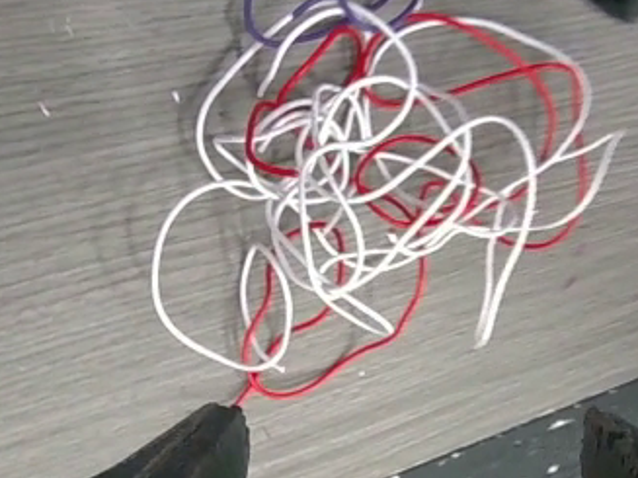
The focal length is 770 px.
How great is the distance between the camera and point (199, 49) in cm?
22.9

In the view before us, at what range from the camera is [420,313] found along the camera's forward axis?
0.295 metres

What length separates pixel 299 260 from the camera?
10.21 inches

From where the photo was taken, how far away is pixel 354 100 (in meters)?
0.247

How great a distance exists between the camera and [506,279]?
0.306 metres

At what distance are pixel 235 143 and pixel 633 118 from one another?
0.162 metres

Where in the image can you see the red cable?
(319,381)

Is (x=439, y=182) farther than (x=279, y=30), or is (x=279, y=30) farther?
(x=439, y=182)

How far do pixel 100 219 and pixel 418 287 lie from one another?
0.100m

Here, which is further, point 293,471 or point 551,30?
point 293,471

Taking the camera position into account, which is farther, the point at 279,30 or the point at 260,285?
the point at 260,285

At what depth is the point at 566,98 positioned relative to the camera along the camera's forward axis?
0.284 m

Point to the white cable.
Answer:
(203, 242)

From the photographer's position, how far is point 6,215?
0.741 ft

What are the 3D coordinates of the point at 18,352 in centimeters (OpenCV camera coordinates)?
(-8.9, 3.5, 24.1)

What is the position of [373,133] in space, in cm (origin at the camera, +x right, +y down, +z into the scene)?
(1.9, -3.5, 26.0)

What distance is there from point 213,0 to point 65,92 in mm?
47

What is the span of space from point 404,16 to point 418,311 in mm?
110

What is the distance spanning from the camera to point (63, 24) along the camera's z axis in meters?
0.214
